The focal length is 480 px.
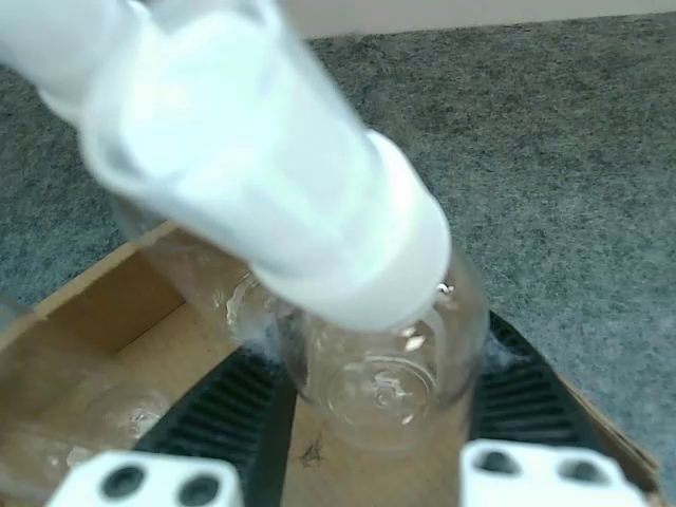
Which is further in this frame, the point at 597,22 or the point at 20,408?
the point at 597,22

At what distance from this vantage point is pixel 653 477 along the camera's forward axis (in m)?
0.109

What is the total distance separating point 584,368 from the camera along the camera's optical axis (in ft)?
0.535

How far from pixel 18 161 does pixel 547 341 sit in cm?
26.2

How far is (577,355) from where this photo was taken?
0.165 meters

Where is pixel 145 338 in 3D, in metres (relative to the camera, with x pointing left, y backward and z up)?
(0.074, -0.185, -0.033)

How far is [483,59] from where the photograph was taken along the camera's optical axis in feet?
0.779

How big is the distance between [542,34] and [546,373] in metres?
0.207

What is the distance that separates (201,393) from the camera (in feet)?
0.318

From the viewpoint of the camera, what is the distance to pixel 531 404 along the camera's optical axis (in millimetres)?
90

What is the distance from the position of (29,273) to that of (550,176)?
229 mm

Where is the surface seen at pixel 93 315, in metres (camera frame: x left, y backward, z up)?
(0.083, -0.163, -0.021)

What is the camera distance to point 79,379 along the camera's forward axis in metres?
0.172

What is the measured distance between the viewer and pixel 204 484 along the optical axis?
2.97 inches

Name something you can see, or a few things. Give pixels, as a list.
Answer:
- capped bottle (349,363)

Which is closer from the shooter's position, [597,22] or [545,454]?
[545,454]

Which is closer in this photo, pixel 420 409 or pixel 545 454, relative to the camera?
pixel 545 454

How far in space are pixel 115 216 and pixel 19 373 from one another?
0.087 metres
